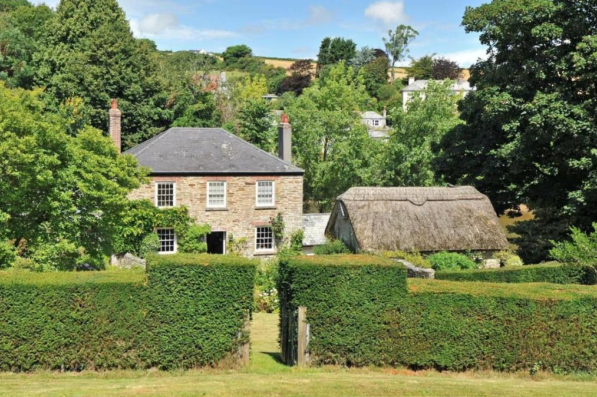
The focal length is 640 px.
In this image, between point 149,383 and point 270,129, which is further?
point 270,129

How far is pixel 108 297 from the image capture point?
545 inches

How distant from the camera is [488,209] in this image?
102ft

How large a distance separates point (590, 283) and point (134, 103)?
40.7m

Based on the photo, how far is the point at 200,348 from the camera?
14153mm

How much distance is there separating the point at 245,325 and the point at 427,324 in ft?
13.4

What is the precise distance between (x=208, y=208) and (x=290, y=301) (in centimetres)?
2031

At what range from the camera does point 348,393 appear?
11854 mm

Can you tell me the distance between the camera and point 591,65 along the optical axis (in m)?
25.1

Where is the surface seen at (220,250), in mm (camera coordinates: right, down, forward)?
(-4341, 2878, 35753)

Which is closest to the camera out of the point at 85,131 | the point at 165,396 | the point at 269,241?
the point at 165,396

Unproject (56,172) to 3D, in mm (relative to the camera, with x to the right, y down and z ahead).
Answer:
(-7812, -847, 20722)

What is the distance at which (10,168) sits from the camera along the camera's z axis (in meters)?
19.1

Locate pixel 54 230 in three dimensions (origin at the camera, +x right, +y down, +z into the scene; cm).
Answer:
(-788, 102, 2068)

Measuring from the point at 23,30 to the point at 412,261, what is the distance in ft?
201

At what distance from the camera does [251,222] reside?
1395 inches

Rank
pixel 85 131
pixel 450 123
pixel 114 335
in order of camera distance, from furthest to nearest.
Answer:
pixel 450 123, pixel 85 131, pixel 114 335

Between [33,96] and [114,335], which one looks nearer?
[114,335]

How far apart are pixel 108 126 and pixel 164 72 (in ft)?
32.7

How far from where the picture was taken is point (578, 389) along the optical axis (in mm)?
13035

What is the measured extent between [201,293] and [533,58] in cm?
2062

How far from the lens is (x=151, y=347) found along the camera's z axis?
14.0 meters

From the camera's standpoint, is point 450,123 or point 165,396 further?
point 450,123
